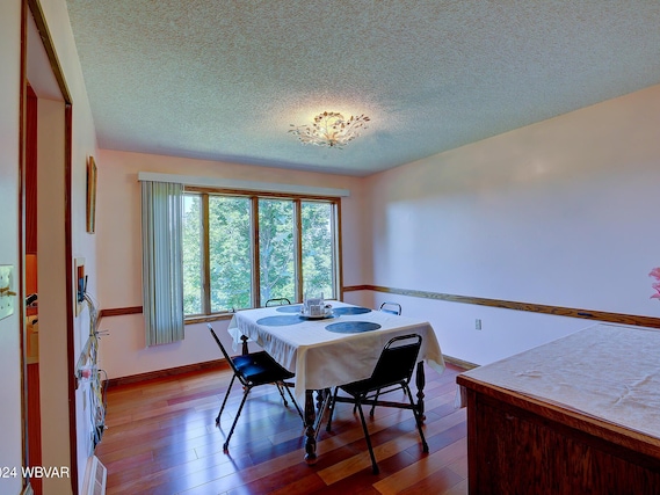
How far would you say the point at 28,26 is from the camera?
1.02 metres

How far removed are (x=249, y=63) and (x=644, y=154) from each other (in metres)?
2.73

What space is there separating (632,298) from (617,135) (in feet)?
3.97

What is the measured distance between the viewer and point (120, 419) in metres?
2.76

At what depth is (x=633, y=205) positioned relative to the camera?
2321 mm

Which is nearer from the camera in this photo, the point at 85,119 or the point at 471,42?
the point at 471,42

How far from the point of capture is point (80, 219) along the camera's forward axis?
1.88 m

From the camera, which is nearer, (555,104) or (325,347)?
(325,347)

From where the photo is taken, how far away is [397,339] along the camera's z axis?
6.58 feet

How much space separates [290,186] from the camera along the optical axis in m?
4.37

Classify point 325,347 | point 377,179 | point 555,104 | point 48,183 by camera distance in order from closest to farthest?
point 48,183, point 325,347, point 555,104, point 377,179

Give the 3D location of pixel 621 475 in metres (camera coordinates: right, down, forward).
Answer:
(0.80, 0.62, 0.88)

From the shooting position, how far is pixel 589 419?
92cm

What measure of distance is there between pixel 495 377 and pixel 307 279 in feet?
11.7

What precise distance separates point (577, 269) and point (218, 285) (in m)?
3.63

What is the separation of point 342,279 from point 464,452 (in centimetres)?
297

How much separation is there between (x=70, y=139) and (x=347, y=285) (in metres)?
3.84

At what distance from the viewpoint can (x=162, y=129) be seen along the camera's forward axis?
2.96 m

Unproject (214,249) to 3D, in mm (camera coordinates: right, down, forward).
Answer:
(-1359, 28, 4024)

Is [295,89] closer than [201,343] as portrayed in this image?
Yes

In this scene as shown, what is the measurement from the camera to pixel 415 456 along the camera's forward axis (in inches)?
83.2

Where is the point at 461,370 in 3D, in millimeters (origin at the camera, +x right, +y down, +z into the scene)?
(1416, 1323, 3537)

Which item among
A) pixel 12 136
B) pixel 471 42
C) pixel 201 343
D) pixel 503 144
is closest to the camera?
pixel 12 136
